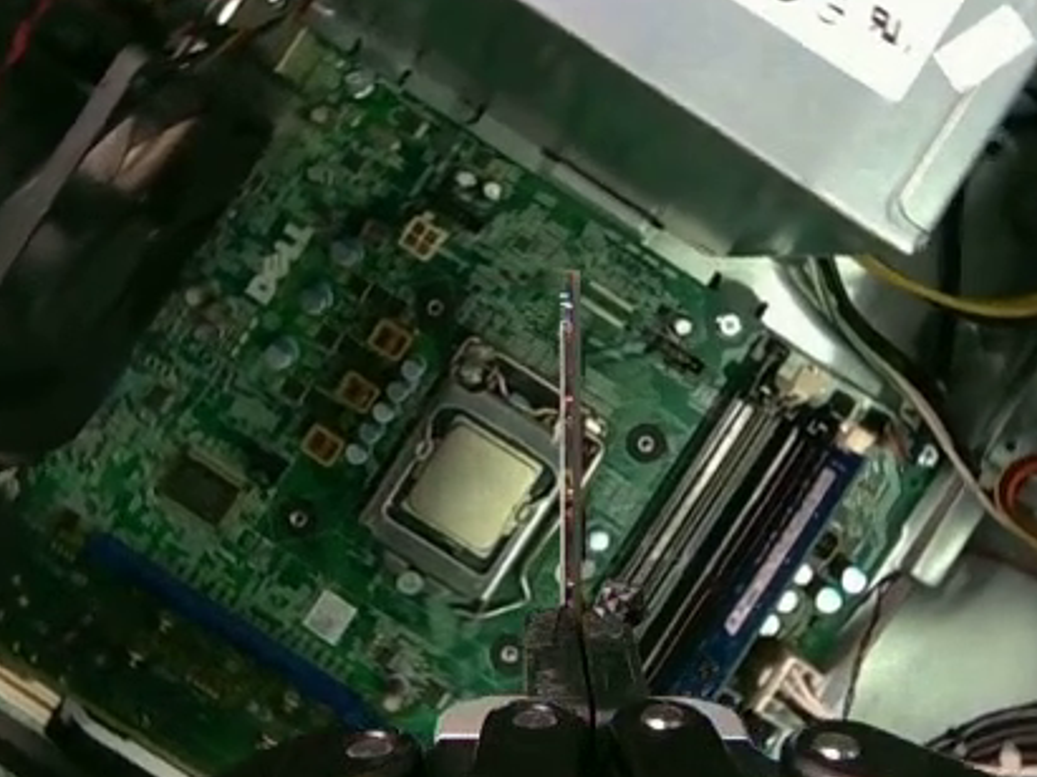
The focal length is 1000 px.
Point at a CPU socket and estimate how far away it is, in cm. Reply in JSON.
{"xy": [465, 498], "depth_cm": 29.3}
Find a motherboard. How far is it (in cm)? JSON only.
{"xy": [293, 536], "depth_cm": 29.8}
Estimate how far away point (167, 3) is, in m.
0.218
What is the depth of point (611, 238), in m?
0.301
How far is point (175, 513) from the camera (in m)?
0.297
